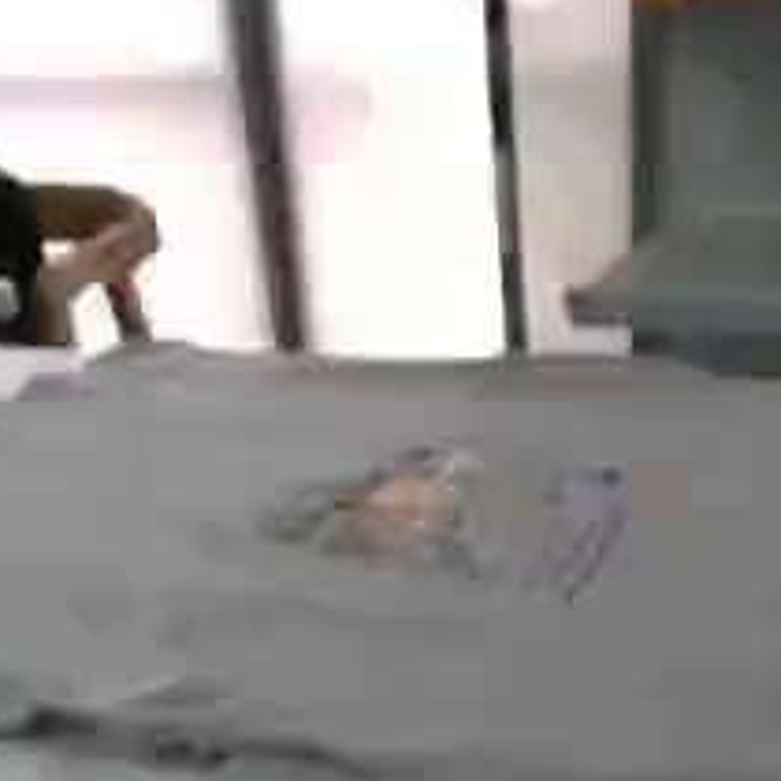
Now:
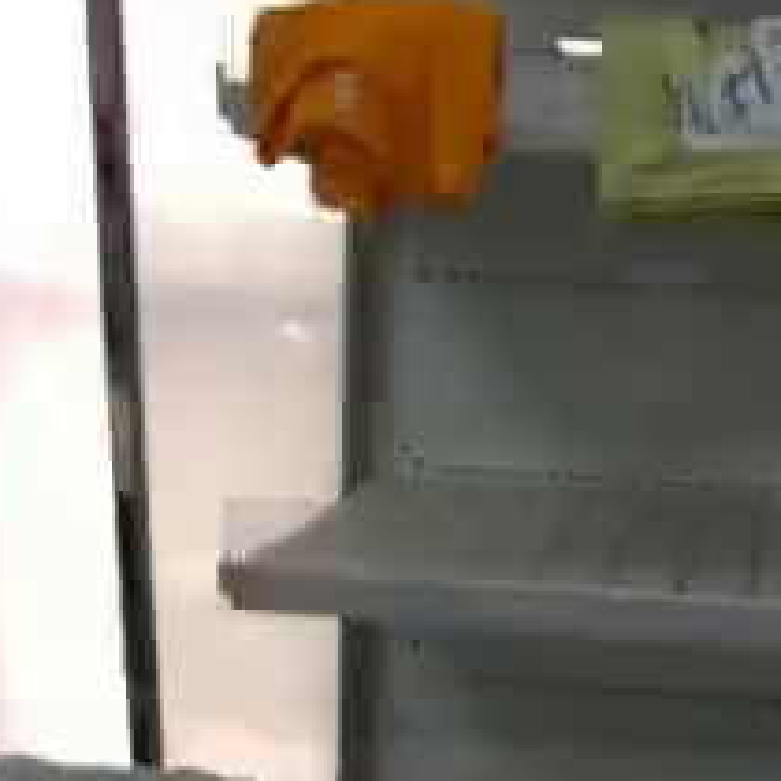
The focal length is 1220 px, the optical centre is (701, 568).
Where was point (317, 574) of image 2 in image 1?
[636, 295]
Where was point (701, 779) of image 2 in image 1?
out of view
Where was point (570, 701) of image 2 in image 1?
out of view
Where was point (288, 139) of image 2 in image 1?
out of view
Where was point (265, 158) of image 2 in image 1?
out of view
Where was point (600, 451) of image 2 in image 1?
out of view
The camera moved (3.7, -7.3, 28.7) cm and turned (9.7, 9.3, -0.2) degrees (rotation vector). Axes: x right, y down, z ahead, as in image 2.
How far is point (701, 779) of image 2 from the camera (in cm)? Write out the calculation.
Same point in image 1: out of view, so can't triangulate
Depth ≈ 135.3 cm
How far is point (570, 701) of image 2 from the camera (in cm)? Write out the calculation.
Same point in image 1: out of view, so can't triangulate
Depth ≈ 134.3 cm
